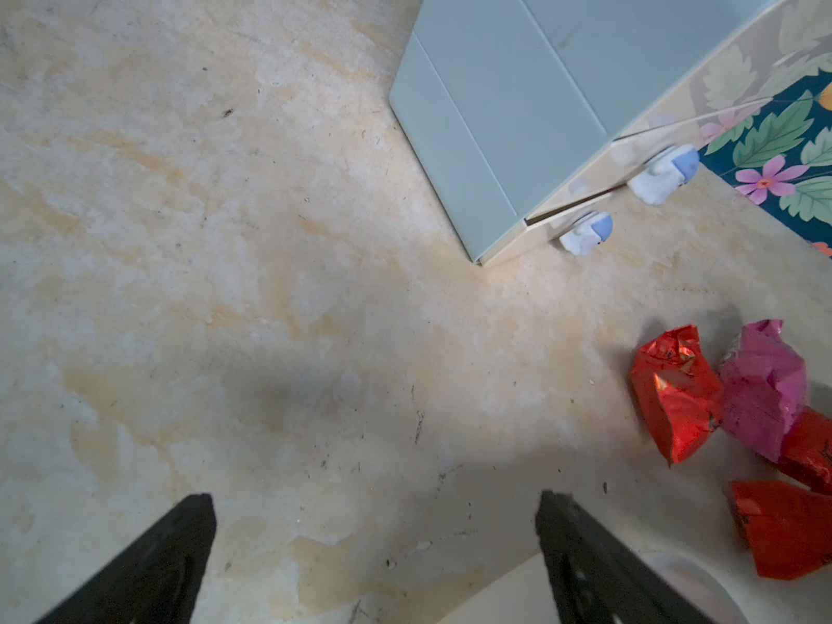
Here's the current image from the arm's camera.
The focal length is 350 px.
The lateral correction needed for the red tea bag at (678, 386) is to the right.
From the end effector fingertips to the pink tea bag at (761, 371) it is 276 mm.
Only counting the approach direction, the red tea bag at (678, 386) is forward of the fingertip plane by 106 mm.
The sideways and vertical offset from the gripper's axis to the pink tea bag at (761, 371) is 243 mm to the right and 46 mm down.
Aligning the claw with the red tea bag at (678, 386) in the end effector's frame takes 176 mm to the right and 44 mm down.
